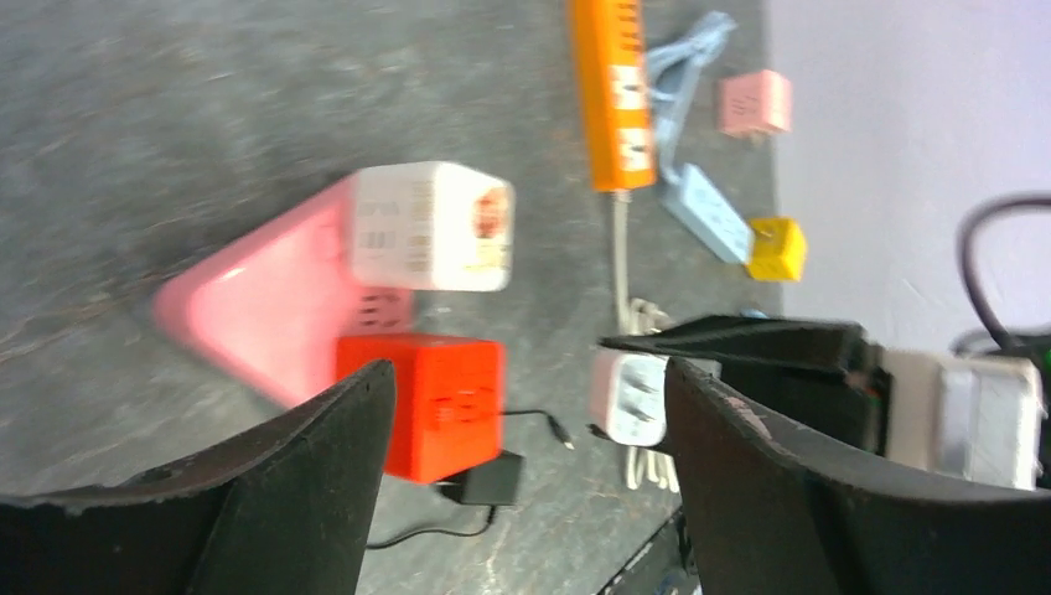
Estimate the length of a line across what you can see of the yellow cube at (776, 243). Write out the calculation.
True span ≈ 7.9 cm
Edge pixels: (776, 217), (776, 280)
Apparent span = 280 − 217 = 63 px
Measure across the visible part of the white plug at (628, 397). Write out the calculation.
True span ≈ 4.2 cm
Edge pixels: (625, 444), (632, 353)
Apparent span = √((632 − 625)² + (444 − 353)²) = 91 px
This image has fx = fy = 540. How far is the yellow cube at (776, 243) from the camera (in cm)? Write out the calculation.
Distance from the camera = focal length × true span / apparent span = 540 × 7.9 / 63 = 67.7 cm
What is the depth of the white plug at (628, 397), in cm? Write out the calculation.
Distance from the camera = focal length × true span / apparent span = 540 × 4.2 / 91 = 24.9 cm
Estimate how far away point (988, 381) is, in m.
0.180
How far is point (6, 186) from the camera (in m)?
0.200
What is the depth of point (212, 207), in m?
0.249
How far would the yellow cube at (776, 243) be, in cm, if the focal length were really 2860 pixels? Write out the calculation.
Distance from the camera = focal length × true span / apparent span = 2860 × 7.9 / 63 = 358.6 cm
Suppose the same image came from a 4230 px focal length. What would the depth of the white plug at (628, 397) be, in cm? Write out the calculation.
Distance from the camera = focal length × true span / apparent span = 4230 × 4.2 / 91 = 195.2 cm
